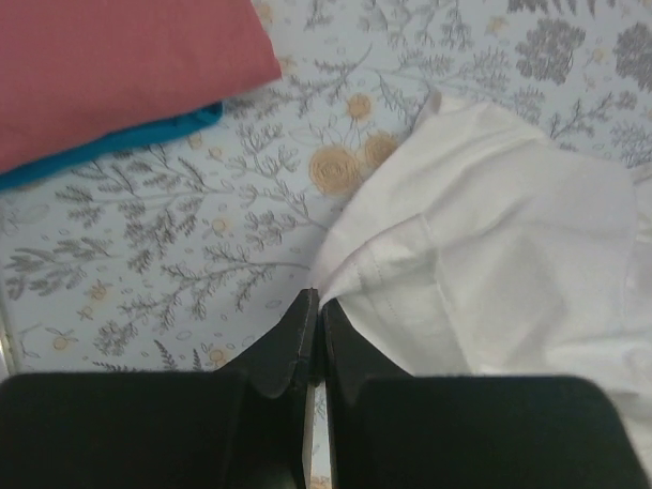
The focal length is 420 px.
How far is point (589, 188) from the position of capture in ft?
1.062

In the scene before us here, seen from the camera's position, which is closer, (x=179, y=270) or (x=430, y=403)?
(x=430, y=403)

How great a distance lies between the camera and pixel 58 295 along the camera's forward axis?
0.936ft

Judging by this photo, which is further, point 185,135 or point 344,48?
point 344,48

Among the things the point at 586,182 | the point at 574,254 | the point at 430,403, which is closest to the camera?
the point at 430,403

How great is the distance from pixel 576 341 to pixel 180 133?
30.6 centimetres

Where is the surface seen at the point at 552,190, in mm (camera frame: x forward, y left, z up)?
(315, -170, 40)

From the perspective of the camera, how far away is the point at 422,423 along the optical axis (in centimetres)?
3.2

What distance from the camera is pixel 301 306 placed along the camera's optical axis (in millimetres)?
125

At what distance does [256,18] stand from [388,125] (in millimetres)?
124

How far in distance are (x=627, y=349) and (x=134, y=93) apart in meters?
0.369

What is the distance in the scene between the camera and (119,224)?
0.972 ft

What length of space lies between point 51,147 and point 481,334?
29.5 centimetres

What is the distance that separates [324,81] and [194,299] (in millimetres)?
193

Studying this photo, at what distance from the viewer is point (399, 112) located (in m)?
0.337

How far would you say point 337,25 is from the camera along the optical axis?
337mm

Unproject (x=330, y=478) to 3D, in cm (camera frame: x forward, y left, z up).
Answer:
(6.8, -0.1, -3.9)

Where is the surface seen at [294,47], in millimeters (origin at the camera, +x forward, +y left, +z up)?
(330, 24, 154)

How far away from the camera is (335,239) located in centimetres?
26.8

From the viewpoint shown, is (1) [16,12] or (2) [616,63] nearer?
(1) [16,12]

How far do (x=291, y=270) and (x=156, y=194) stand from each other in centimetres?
11.2

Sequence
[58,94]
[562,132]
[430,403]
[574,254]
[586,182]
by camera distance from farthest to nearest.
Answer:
[562,132]
[586,182]
[574,254]
[58,94]
[430,403]

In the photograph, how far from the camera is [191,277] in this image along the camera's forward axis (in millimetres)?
300
